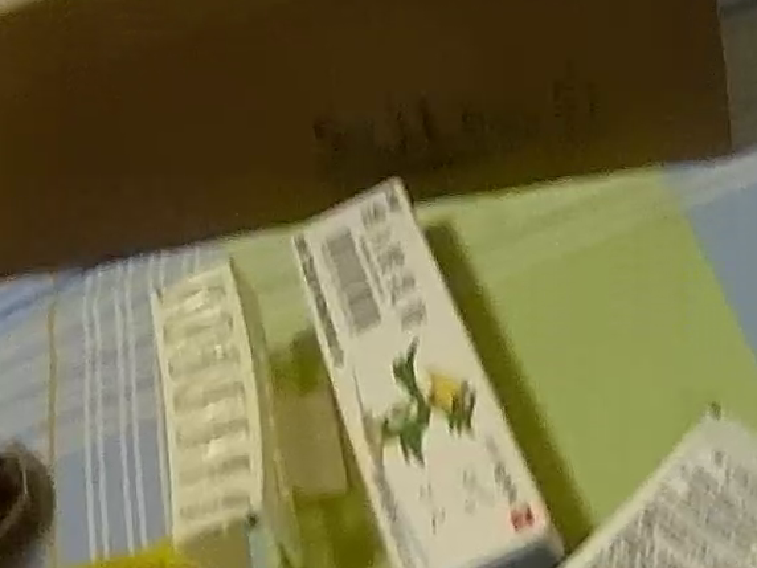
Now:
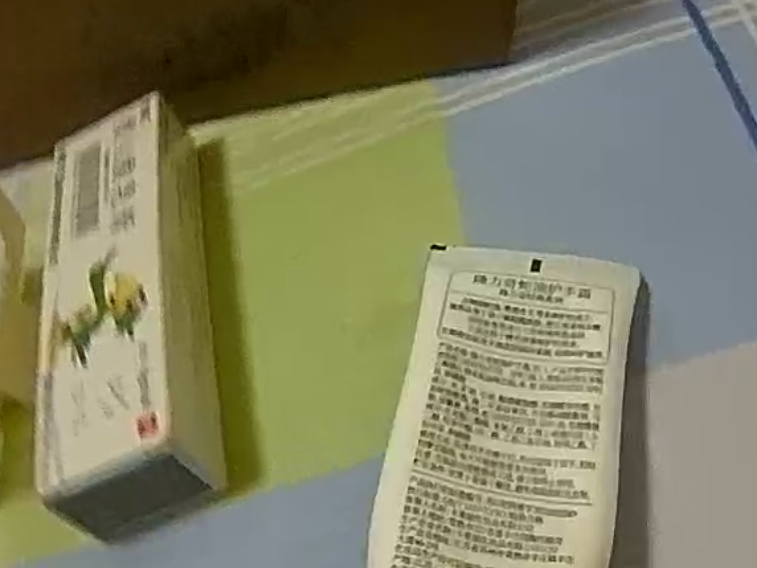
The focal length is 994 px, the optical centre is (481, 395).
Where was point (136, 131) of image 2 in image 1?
[390, 220]
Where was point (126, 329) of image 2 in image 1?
[461, 425]
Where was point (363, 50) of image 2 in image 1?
[603, 144]
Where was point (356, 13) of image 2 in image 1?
[607, 112]
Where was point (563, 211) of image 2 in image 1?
out of view
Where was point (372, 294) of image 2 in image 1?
[664, 377]
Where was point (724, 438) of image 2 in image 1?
out of view
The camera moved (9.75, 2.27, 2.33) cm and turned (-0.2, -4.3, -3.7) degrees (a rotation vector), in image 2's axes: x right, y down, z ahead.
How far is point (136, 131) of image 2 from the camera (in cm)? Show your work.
Same point in image 1: (390, 220)
Lens distortion: too large to triangulate
Estimated depth ~ 26.7 cm
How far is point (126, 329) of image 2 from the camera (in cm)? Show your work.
Same point in image 1: (461, 425)
Lens distortion: too large to triangulate
Estimated depth ~ 22.6 cm
